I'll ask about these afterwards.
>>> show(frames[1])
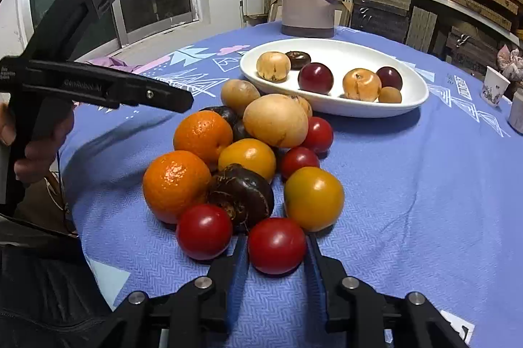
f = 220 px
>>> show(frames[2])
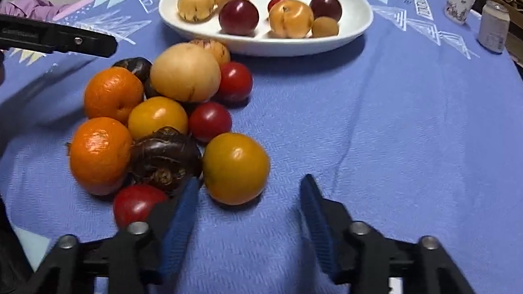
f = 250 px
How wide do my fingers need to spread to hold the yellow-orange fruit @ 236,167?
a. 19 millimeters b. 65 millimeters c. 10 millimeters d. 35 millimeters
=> d
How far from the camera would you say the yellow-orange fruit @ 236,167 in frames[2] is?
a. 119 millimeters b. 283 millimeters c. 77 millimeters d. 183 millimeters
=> a
